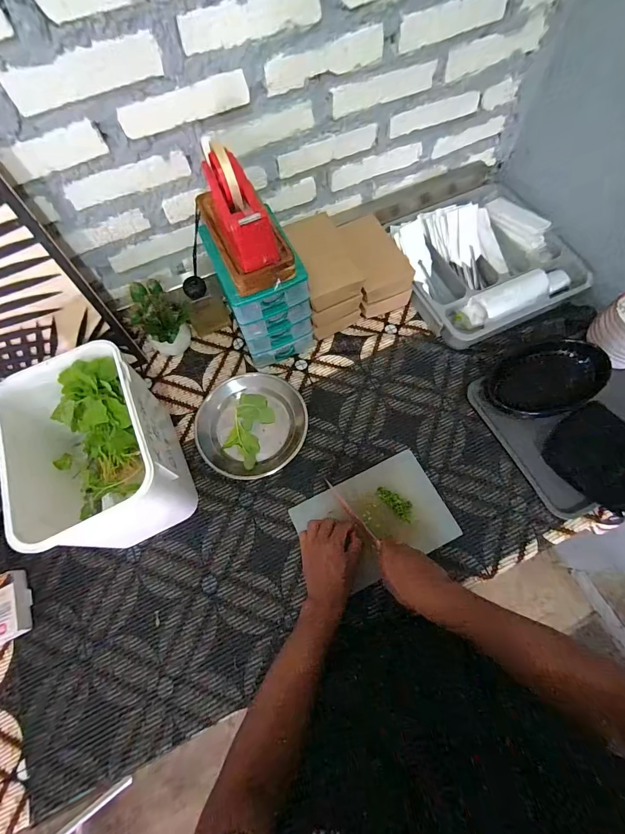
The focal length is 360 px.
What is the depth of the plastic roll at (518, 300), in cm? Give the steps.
Edges: (452, 322), (566, 272)
Real size ≈ 25.0 cm
Size in pixels = √((566 - 452)² + (322 - 272)²) = 124 px
Distance = focal length · real size / size in pixels = 360 · 25.0 / 124 = 72.6 cm
